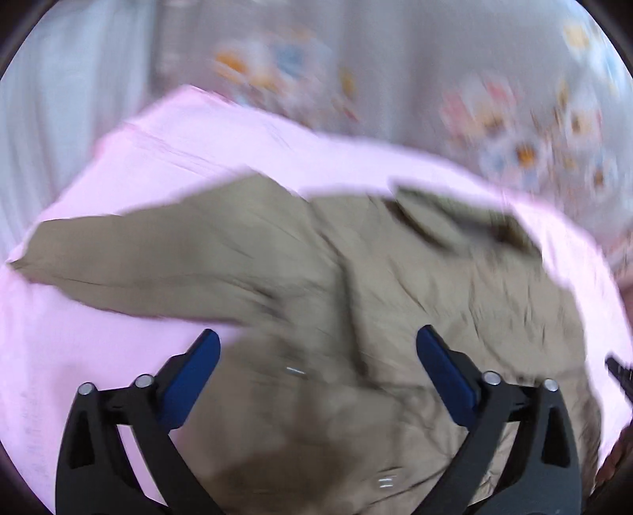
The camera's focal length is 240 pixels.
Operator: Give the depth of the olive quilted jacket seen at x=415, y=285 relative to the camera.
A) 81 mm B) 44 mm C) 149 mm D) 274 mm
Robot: D)
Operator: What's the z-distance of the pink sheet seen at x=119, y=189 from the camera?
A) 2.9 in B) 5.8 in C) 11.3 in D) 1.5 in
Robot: C)
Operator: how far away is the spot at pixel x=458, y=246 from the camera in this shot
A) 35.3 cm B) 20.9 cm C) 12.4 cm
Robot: A)
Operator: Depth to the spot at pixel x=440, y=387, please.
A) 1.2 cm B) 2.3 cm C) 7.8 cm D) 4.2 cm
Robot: C)
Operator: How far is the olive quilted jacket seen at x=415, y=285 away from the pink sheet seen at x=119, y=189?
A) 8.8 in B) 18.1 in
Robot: B)
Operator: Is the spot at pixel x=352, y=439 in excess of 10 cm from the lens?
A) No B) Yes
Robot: B)
